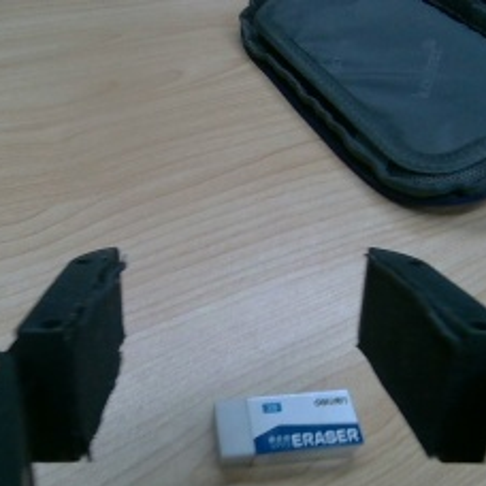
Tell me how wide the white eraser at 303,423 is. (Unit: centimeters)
1.6 cm or so.
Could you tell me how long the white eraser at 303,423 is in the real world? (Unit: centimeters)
It's 4.2 cm long.
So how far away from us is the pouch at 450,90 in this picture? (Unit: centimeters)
I'd estimate 25.9 cm.
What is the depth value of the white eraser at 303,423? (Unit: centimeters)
Maybe 13.7 cm.
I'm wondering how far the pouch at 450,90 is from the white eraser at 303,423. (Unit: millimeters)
219 mm or so.
